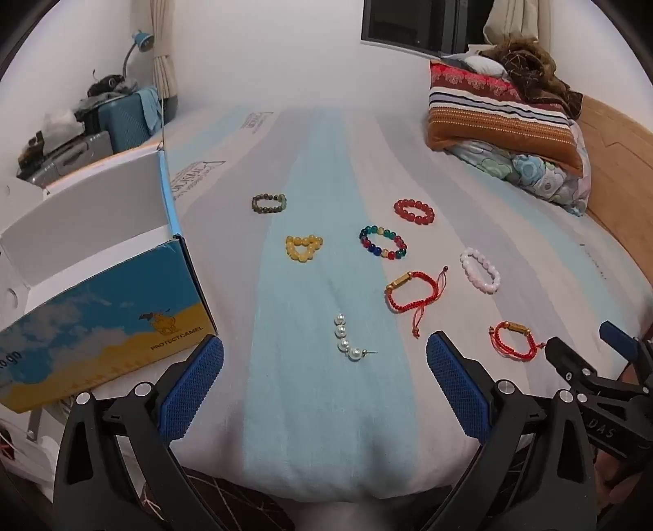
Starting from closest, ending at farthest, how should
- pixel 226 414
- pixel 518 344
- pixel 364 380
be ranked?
pixel 226 414 → pixel 364 380 → pixel 518 344

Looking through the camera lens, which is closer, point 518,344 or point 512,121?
point 518,344

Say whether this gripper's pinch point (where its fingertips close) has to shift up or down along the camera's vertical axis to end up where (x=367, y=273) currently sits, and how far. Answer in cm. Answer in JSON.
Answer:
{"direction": "up", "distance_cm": 2.9}

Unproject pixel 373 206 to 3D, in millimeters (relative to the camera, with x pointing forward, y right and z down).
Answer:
(419, 84, -108)

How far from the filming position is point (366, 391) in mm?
191

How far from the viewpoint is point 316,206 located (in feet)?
1.31

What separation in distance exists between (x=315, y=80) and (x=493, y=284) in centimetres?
119.5

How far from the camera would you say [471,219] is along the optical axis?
0.43 metres

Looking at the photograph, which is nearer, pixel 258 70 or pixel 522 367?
pixel 522 367

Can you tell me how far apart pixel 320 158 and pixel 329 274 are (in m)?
0.43

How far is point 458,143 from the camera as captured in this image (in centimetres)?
78.3

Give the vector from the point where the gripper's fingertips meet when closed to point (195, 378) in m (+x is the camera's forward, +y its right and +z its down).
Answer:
(-0.054, -0.047, 0.005)

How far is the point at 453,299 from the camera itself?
0.27 metres

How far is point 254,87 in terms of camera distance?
3.215 feet

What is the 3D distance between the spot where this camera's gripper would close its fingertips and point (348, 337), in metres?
0.10

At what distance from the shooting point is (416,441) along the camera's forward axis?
0.16 meters

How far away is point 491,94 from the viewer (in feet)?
2.15

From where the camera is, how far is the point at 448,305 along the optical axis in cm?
26.2

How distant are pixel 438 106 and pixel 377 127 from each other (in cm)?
28.5

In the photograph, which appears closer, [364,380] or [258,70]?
[364,380]

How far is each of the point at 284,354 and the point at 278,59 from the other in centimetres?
129.5

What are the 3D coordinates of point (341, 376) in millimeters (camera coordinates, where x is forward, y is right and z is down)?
(200, 14, 92)

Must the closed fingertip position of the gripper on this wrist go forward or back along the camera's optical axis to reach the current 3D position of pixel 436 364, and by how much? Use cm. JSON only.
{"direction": "back", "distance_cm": 3.3}

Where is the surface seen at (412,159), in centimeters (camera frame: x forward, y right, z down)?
(69.6, 27.2, -33.7)

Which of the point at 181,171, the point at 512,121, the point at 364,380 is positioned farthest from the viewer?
the point at 512,121

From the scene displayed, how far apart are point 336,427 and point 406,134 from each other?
3.490ft

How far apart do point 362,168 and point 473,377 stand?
0.58m
